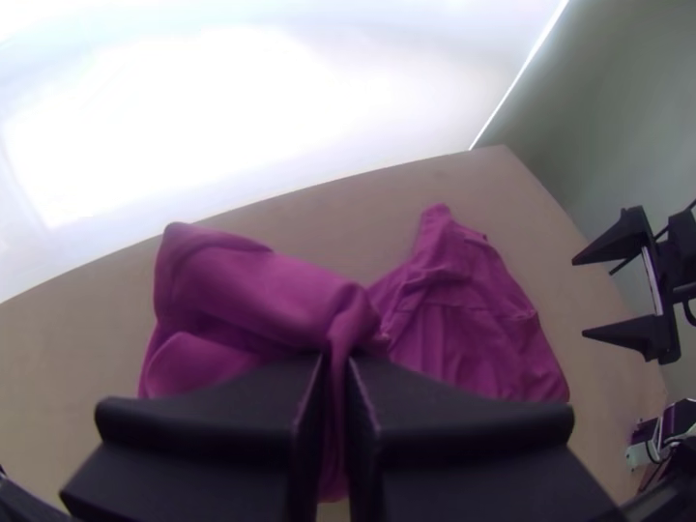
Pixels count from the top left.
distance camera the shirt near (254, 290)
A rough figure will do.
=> Roughly 11 cm.
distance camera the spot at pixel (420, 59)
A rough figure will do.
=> Roughly 62 cm.
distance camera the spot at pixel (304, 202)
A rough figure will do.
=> Roughly 41 cm.
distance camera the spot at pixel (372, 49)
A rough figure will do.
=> Roughly 54 cm.
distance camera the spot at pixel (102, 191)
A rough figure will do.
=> Roughly 45 cm.
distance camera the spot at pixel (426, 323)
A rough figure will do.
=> Roughly 35 cm.
